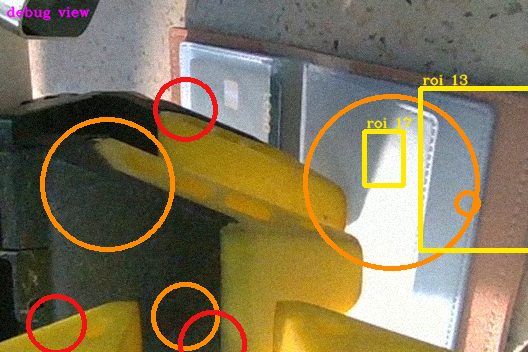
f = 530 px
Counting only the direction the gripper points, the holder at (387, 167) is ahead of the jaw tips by 0.07 m.
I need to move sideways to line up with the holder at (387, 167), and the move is 0.05 m to the right.
